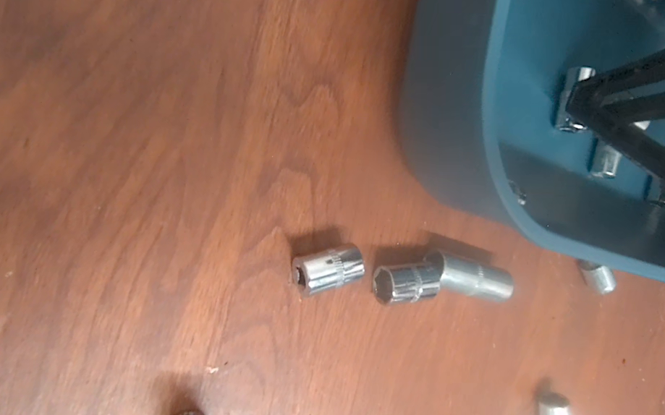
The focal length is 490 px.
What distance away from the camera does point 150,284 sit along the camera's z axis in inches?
6.82

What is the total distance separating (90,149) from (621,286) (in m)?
0.313

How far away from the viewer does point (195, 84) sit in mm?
175

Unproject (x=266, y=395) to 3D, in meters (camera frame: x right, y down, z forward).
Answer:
(-0.026, 0.072, 0.198)

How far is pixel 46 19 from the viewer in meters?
0.154

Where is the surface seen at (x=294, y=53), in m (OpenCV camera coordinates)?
(-0.014, -0.055, 0.191)

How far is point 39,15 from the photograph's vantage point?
0.153 m

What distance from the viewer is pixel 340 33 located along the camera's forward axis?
19.9 centimetres

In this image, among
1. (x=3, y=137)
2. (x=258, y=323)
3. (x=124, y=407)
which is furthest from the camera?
(x=258, y=323)

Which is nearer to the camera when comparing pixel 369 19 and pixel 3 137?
pixel 3 137

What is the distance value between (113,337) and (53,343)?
17 mm

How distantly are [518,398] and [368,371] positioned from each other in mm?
108

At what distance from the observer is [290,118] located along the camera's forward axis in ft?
0.630

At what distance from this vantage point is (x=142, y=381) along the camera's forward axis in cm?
17.5

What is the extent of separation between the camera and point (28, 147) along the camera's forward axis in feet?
0.505

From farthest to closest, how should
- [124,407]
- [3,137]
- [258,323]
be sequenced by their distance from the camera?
[258,323], [124,407], [3,137]

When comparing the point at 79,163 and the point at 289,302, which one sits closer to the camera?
the point at 79,163

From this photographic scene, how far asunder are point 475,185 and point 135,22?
0.125 m

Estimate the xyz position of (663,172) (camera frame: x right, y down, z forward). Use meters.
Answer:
(0.149, -0.015, 0.210)

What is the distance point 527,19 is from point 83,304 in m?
0.230

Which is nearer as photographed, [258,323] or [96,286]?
[96,286]

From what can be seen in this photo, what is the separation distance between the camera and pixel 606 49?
0.273m

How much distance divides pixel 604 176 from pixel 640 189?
0.045 m
